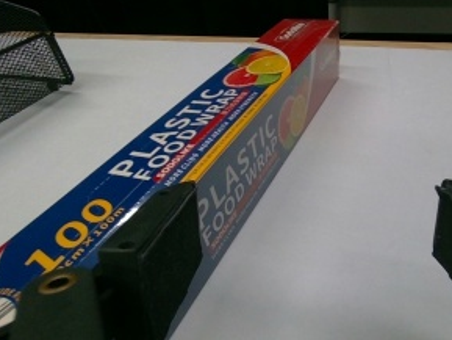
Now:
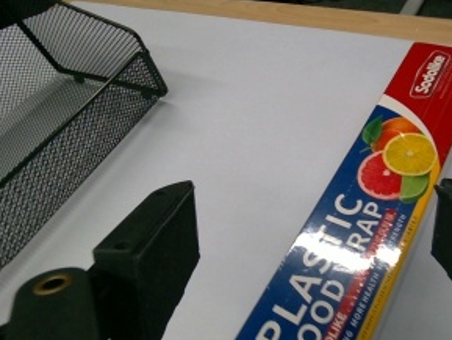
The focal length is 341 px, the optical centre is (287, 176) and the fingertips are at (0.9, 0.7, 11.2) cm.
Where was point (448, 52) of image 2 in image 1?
[307, 21]
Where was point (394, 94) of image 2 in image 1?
[263, 41]
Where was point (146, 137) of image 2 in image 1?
[44, 115]
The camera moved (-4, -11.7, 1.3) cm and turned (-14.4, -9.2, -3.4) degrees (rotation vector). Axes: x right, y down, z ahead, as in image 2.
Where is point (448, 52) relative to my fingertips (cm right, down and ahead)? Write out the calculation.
In image 1: (307, 21)
Lens distortion: small
With the camera's turn undone = (307, 21) rotated by (14.4, 9.2, 3.4) degrees = (386, -102)
Disparity in y = -102 − 52 = -154 px
Pixels from centre = -102 − 176 = -278 px
Depth = (focal length × move down − pixels from centre × move ahead) / disparity = (341 × (-11.7) − (-278) × 1.3) / (-154) = (-3989.7 − (-361.4)) / (-154) = -3628.3 / (-154) = 23.6 cm
Right of the camera = (x − centre x) × depth / focal length = (448 − 287) × 23.6 / 341 = 11.1 cm
Down from the camera = (y − centre y) × depth / focal length = (52 − 176) × 23.6 / 341 = -8.6 cm
Offset = (right, down, depth) − fingertips = (11.1, -8.6, 23.6) − (0.9, 0.7, 11.2) = (10.2, -9.3, 12.4) cm
Between the fingers? no
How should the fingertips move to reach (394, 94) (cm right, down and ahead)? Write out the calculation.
In image 1: (263, 41)
Lens distortion: small
With the camera's turn undone = (263, 41) rotated by (14.4, 9.2, 3.4) degrees = (331, -72)
Disparity in y = -72 − 94 = -166 px
Pixels from centre = -72 − 176 = -248 px
Depth = (focal length × move down − pixels from centre × move ahead) / disparity = (341 × (-11.7) − (-248) × 1.3) / (-166) = (-3989.7 − (-322.4)) / (-166) = -3667.3 / (-166) = 22.1 cm
Right of the camera = (x − centre x) × depth / focal length = (394 − 287) × 22.1 / 341 = 6.9 cm
Down from the camera = (y − centre y) × depth / focal length = (94 − 176) × 22.1 / 341 = -5.3 cm
Offset = (right, down, depth) − fingertips = (6.9, -5.3, 22.1) − (0.9, 0.7, 11.2) = (6.0, -6.0, 10.9) cm
Between the fingers? no
